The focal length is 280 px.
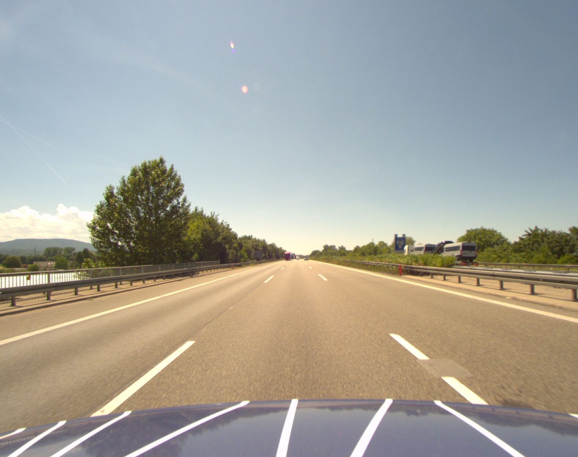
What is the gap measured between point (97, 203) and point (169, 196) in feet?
18.7

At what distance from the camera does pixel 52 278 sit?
39.1 ft

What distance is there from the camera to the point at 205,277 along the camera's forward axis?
23666mm

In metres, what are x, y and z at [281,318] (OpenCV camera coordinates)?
(-0.20, 2.43, 7.26)

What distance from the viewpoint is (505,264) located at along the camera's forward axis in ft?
113

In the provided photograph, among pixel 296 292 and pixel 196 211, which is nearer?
pixel 296 292

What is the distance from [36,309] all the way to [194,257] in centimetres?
2232

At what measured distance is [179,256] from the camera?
29.8 metres

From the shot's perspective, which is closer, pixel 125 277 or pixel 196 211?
pixel 125 277

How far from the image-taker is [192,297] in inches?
469

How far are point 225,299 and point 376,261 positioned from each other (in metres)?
19.5

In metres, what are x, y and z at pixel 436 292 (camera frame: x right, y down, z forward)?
(5.97, 2.60, 10.93)

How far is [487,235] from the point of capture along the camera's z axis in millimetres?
52252

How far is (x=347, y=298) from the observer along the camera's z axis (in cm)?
1015

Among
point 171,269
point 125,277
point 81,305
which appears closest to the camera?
point 81,305

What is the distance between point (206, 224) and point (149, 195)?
12.6 meters

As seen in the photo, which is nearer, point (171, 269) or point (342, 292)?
point (342, 292)

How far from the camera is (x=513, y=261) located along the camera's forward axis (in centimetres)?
3717

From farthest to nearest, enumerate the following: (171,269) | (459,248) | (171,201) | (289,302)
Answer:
1. (459,248)
2. (171,201)
3. (171,269)
4. (289,302)

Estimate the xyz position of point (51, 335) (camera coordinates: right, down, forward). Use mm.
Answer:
(-5529, 2504, 6343)

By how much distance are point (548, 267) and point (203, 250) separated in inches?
1561

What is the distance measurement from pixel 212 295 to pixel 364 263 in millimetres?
20808

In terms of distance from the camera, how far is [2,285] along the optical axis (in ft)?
32.9
